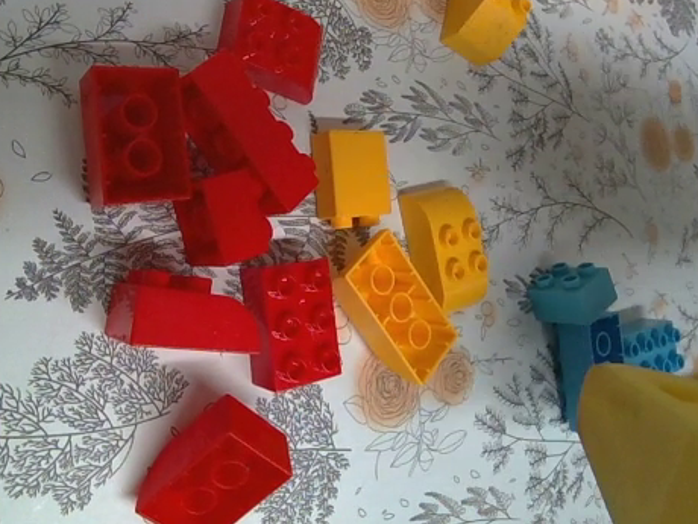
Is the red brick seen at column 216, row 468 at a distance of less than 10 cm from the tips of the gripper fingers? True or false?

False.

